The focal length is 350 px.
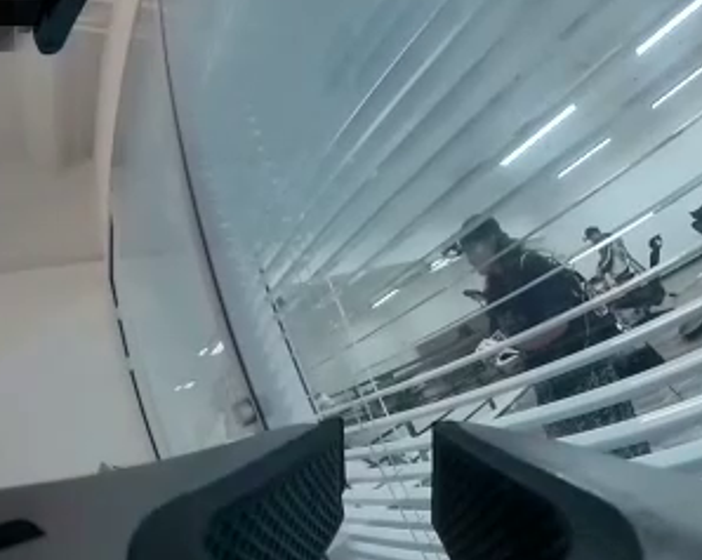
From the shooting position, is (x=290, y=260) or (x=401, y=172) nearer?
(x=401, y=172)

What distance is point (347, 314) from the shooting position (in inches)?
10.72

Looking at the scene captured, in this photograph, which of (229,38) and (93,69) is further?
(93,69)

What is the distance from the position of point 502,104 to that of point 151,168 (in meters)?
0.689

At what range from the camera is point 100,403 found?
1637 mm

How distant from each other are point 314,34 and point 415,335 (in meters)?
0.248

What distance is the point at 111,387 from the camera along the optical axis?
1.678 meters

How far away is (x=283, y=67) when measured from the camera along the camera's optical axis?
0.287 metres

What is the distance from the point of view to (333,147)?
10.08 inches

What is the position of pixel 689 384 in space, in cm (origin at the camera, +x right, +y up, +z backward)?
(14.0, -4.9, -11.2)

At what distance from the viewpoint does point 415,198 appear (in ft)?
0.687

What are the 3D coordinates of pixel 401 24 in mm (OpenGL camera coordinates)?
(30, 161, -189)

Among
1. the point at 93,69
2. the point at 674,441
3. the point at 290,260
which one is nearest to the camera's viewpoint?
the point at 674,441

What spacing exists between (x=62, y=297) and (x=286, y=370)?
2.074 metres

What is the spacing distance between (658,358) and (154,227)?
77.0 centimetres

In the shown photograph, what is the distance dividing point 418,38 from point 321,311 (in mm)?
216

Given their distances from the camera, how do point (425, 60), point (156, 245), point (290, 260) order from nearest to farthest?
point (425, 60) → point (290, 260) → point (156, 245)

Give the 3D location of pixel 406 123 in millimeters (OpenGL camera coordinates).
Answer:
(33, 96, -204)

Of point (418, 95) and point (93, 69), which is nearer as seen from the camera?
point (418, 95)

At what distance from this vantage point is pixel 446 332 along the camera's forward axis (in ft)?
0.686

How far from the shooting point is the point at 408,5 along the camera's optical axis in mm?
183

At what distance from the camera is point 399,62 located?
197mm

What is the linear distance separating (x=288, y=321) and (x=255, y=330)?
2.41 inches
